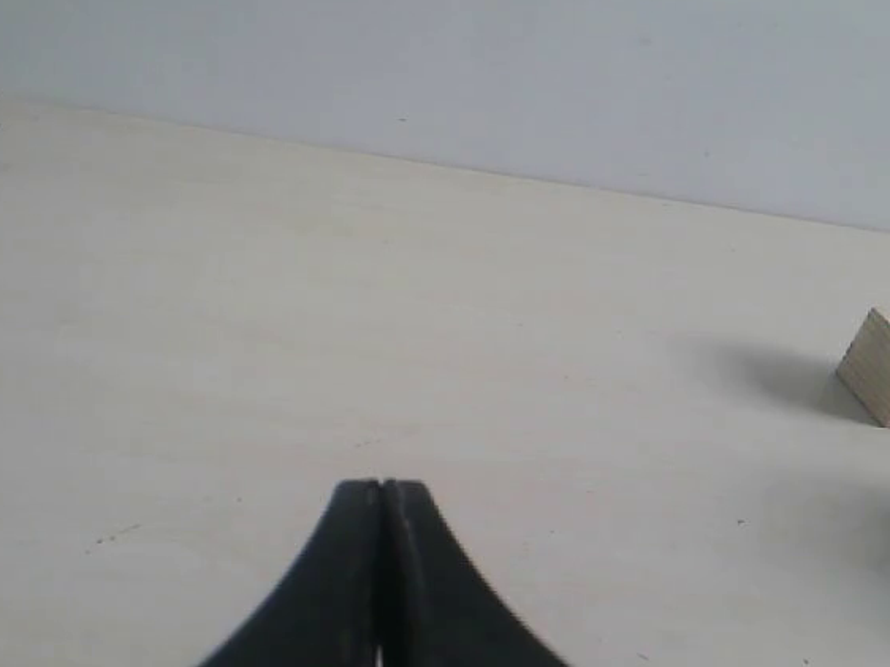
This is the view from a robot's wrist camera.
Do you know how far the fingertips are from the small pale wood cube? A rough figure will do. 45 centimeters
